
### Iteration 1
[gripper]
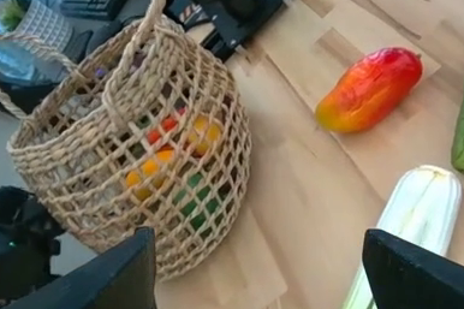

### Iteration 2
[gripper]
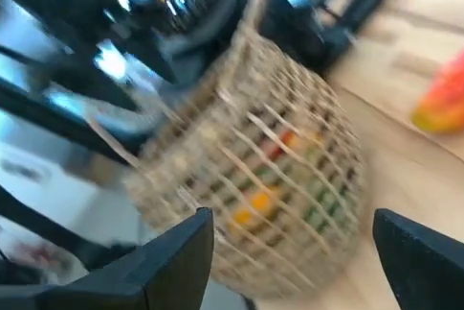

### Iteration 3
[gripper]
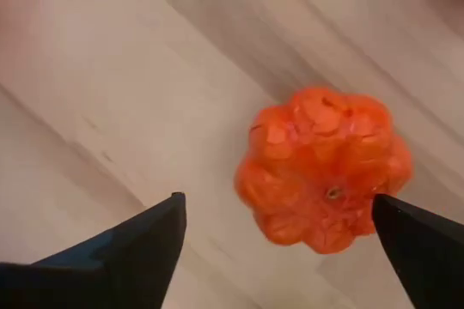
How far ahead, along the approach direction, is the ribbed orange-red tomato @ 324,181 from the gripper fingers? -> About 6 millimeters.
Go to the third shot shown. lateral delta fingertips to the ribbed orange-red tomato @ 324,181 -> Right: 17 millimeters.
